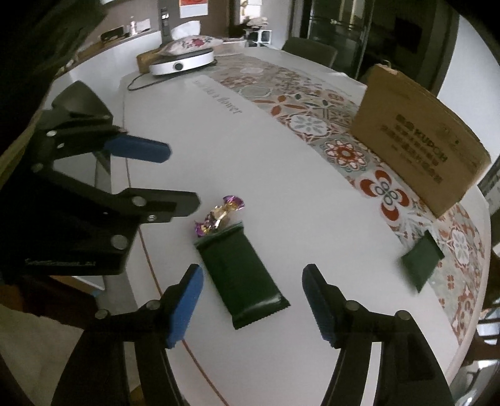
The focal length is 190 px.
breadth of the green packet seen at (250, 295)	0.046 meters.
Euclidean distance the green packet seen at (250, 295) to the floral runner seen at (318, 111)	0.370 meters.
